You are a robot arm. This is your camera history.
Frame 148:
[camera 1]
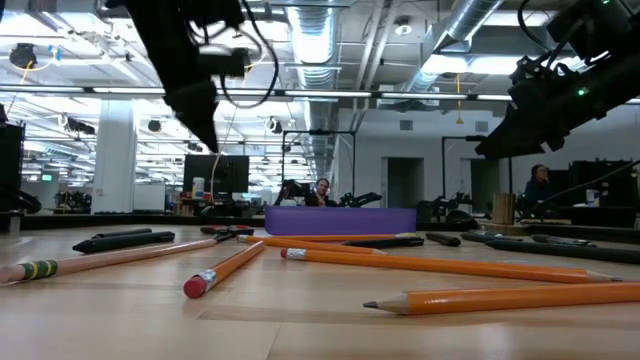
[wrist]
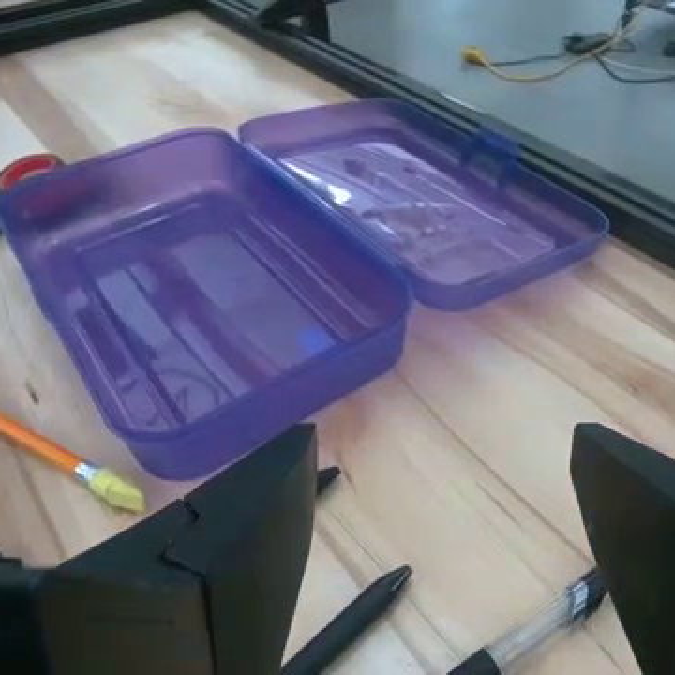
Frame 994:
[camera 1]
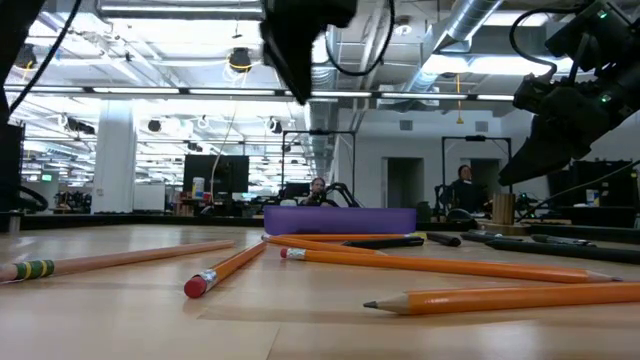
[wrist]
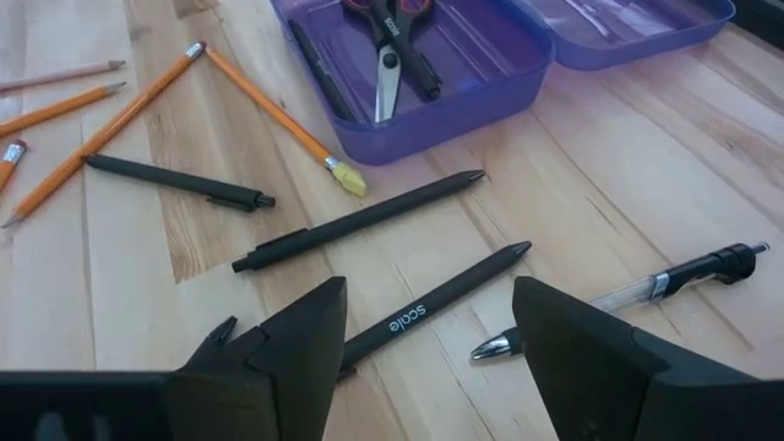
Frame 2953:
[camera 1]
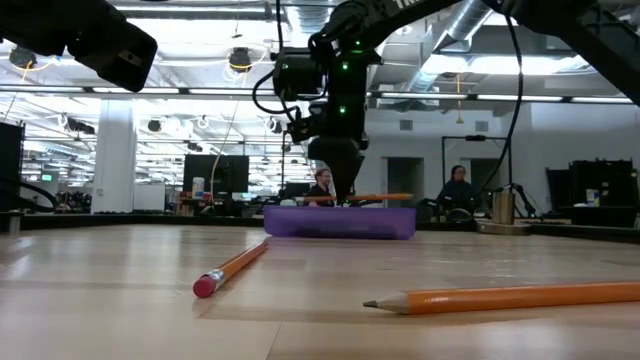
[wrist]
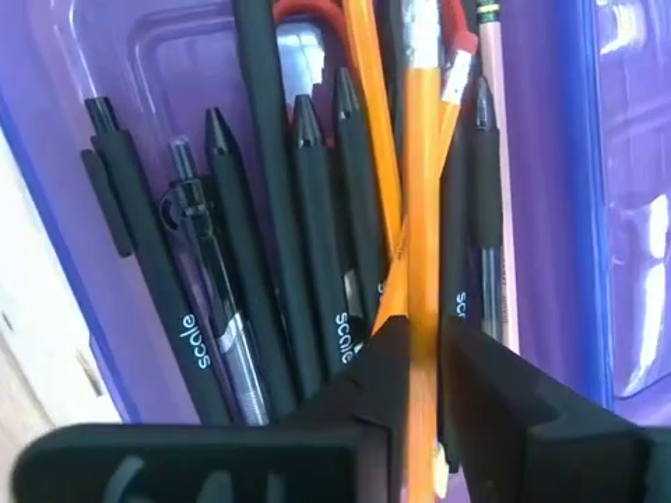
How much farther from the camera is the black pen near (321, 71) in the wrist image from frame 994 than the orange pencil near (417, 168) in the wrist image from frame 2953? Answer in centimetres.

17.5 cm

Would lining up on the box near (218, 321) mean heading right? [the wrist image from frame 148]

no

